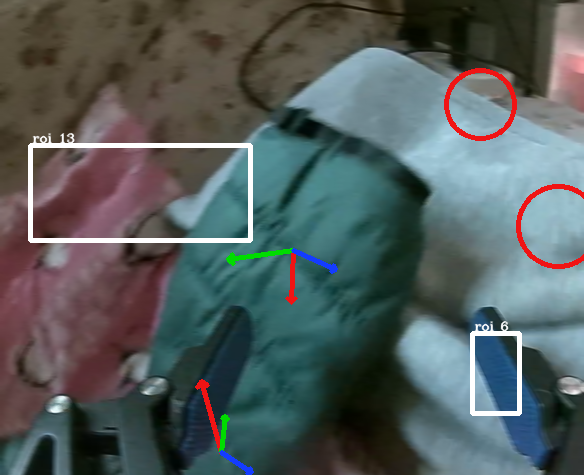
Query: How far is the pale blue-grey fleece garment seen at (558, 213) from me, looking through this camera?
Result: approximately 12.9 centimeters
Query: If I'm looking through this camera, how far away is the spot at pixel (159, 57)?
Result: approximately 32.2 centimeters
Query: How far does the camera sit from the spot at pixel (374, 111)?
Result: approximately 26.2 centimeters
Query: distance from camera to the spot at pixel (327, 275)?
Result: approximately 14.0 centimeters
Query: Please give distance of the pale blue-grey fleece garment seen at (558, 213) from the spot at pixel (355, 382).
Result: approximately 11.7 centimeters
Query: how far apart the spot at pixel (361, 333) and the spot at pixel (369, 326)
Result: approximately 0.4 centimeters
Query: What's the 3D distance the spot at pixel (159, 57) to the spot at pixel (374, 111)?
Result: approximately 22.9 centimeters
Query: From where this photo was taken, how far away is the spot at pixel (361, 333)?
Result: approximately 13.2 centimeters
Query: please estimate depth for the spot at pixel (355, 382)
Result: approximately 14.2 centimeters
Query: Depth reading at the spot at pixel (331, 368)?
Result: approximately 13.5 centimeters
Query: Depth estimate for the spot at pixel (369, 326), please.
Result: approximately 13.1 centimeters
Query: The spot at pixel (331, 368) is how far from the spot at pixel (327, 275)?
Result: approximately 3.7 centimeters
